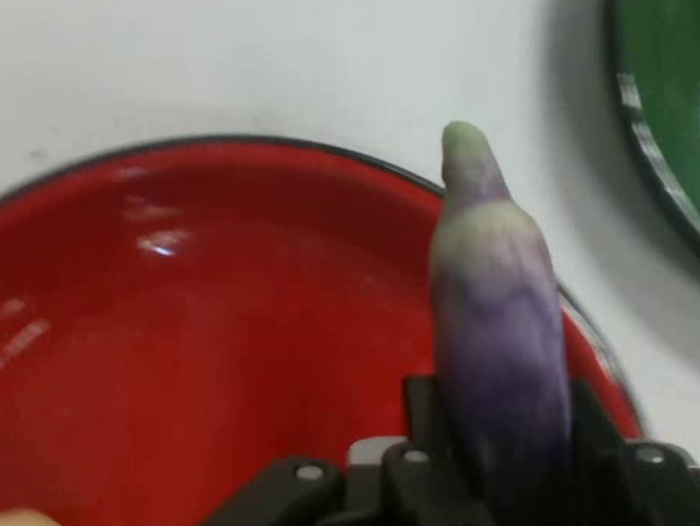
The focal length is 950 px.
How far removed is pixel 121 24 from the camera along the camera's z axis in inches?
12.40

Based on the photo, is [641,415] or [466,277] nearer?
[466,277]

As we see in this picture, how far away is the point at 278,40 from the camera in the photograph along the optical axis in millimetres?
314

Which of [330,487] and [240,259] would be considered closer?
[330,487]

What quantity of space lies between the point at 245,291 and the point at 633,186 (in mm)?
128

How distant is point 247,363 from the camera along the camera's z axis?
0.293 meters

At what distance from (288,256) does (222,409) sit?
0.051 metres

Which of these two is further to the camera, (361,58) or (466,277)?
(361,58)

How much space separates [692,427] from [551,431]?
0.165 meters

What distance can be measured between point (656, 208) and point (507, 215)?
0.543 feet

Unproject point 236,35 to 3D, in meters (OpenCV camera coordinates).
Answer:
(-0.038, -0.076, 0.314)

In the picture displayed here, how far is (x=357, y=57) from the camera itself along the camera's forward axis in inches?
12.33

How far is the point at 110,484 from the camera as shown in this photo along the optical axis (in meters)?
0.286

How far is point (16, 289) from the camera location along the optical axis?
0.944ft

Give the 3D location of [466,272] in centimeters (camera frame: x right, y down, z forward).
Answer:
(1.8, 0.1, 15.0)

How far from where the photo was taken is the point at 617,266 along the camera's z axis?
301 millimetres

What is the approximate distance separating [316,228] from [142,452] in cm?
8.6

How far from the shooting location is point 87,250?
11.39 inches

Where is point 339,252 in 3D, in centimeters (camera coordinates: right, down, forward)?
(-0.3, -0.3, 29.4)

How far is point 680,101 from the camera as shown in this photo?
296 mm
